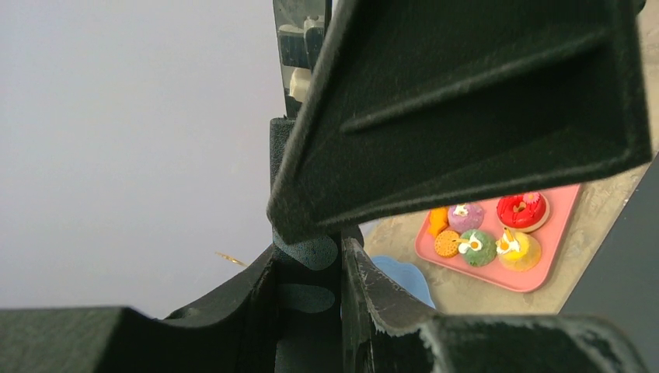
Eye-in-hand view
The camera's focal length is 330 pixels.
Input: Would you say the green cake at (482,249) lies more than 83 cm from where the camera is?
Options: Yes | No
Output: No
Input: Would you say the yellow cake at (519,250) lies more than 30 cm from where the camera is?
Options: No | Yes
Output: Yes
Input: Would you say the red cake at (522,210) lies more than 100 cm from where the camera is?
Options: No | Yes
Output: No
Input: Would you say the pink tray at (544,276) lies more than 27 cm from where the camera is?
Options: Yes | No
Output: Yes
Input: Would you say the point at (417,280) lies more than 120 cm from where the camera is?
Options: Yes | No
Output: No
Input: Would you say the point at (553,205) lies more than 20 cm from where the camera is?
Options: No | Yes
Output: Yes
